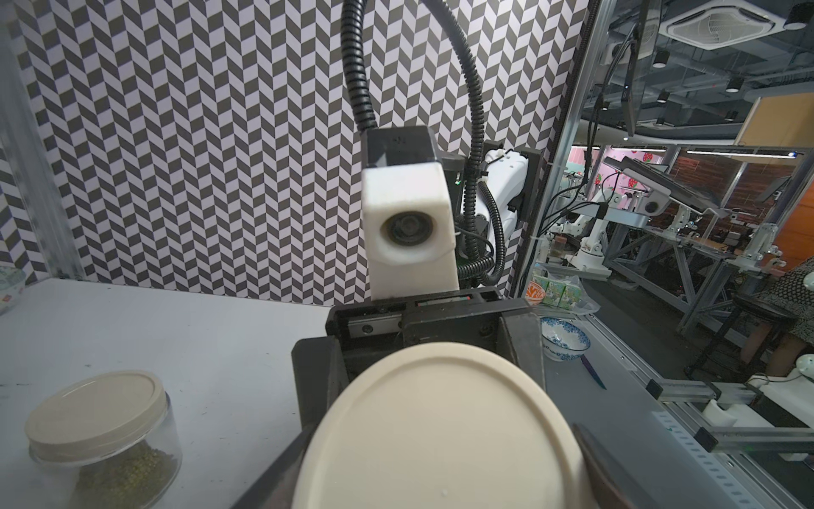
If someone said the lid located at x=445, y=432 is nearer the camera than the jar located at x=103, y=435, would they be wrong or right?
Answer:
Right
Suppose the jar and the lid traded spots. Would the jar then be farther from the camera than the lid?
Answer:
No
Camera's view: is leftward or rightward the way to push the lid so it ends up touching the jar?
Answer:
Leftward
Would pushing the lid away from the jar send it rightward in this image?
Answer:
Yes
